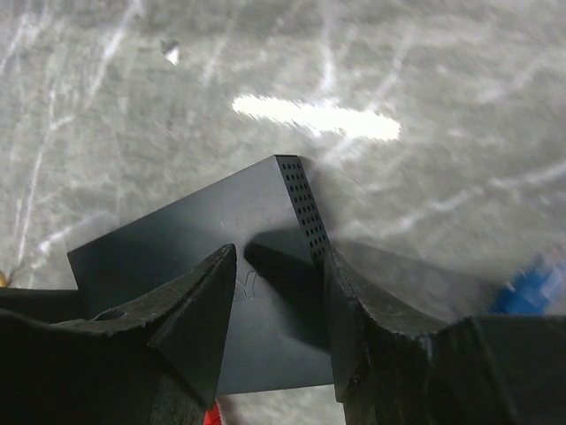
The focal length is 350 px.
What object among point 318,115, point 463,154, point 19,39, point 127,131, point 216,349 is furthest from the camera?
point 19,39

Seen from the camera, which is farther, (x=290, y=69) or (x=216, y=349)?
(x=290, y=69)

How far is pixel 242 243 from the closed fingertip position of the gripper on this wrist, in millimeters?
17

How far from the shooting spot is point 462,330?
1.36 inches

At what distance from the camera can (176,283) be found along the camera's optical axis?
101 mm

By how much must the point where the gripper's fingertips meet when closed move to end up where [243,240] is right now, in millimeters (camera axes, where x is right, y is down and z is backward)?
(-15, -5, -6)

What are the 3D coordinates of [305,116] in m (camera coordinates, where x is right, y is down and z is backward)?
(0.007, -0.044, -0.162)

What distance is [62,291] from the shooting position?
0.214 m

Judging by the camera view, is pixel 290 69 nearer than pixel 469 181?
No

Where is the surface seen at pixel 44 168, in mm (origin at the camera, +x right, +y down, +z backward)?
(-181, -31, -255)

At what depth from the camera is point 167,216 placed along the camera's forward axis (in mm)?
173

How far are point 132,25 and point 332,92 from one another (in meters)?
0.132

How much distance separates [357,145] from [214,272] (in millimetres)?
84

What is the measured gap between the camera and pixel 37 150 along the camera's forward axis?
0.255 m

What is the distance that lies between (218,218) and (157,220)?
0.126ft

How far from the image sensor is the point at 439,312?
0.147 meters

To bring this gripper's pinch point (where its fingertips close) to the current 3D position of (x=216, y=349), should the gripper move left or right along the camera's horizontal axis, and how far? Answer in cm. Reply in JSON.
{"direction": "left", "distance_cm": 1.9}

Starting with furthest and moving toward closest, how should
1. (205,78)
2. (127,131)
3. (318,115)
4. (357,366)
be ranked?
(127,131), (205,78), (318,115), (357,366)

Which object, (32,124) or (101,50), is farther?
(32,124)

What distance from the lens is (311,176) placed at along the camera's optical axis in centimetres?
16.5

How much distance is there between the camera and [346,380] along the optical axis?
0.085 m

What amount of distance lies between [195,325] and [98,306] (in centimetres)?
14.9

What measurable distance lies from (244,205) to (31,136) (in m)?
0.208

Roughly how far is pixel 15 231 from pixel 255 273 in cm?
24.6

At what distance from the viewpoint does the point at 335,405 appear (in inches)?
6.87

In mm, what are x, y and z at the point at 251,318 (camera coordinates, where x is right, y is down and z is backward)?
(-17, 49, -158)

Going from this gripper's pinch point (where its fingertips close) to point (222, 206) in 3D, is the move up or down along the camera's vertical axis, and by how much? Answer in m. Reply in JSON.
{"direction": "up", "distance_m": 0.020}
